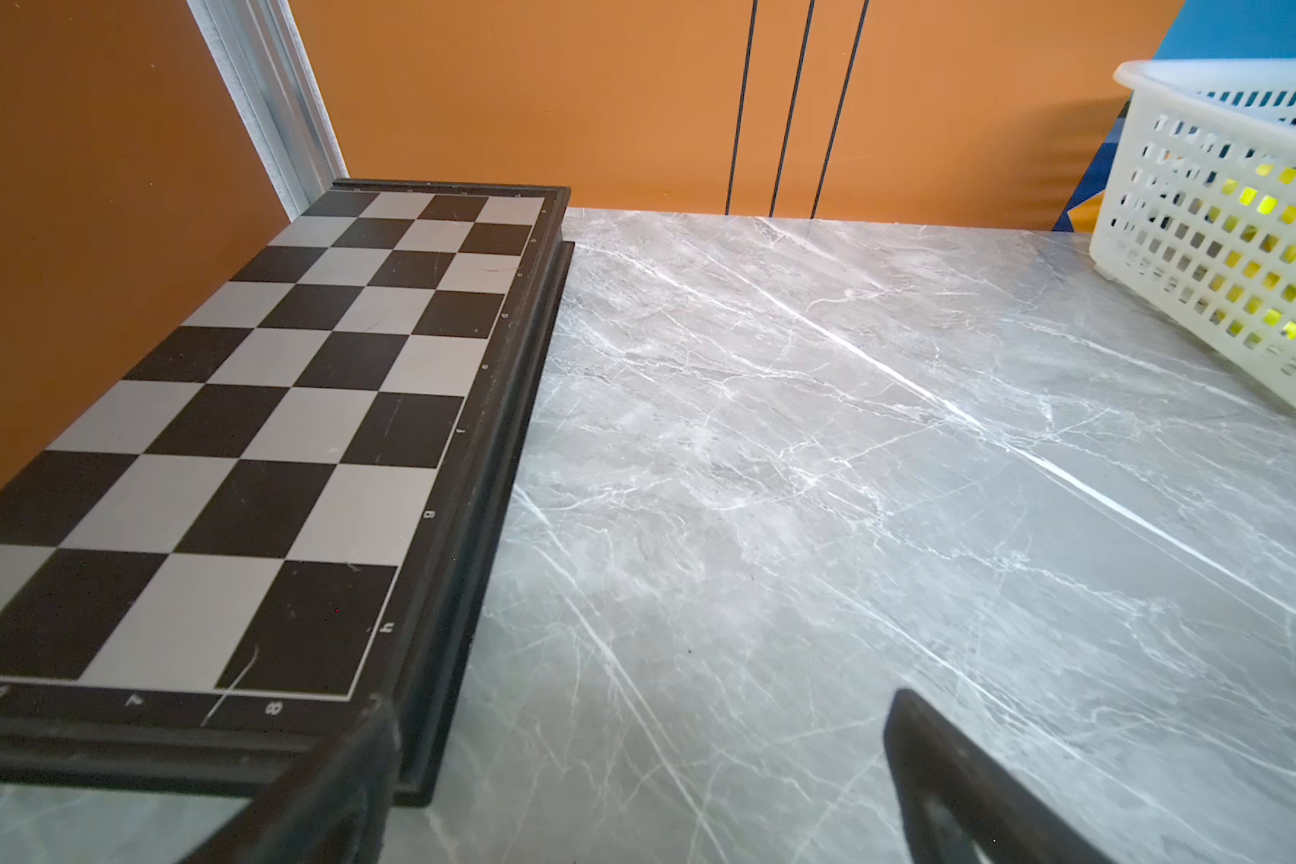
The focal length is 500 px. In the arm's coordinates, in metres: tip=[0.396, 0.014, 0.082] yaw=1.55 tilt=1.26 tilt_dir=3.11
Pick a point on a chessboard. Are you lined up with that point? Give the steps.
Chessboard: pixel (257, 432)
Where the gripper would land, going straight down: (637, 806)
Gap right in the image ≈ -0.142 m
Gap up in the image ≈ 0.100 m
Image right, in the arm's axes = (cos(yaw), sin(yaw)) = (cos(1.55), sin(1.55)) = (0.021, 1.000)
Image up, in the arm's axes = (-sin(yaw), cos(yaw)) = (-1.000, 0.021)
Move = gap right × image right + gap up × image up = -0.142 × (0.021, 1.000) + 0.100 × (-1.000, 0.021) = (-0.103, -0.140) m
New position = tip + move = (0.396, 0.014) + (-0.103, -0.140) = (0.293, -0.126) m
Length of the move = √((-0.103)² + (-0.140)²) = 0.174 m
Lined up (within 0.02 m)? 0.174 ≥ 0.02, so no
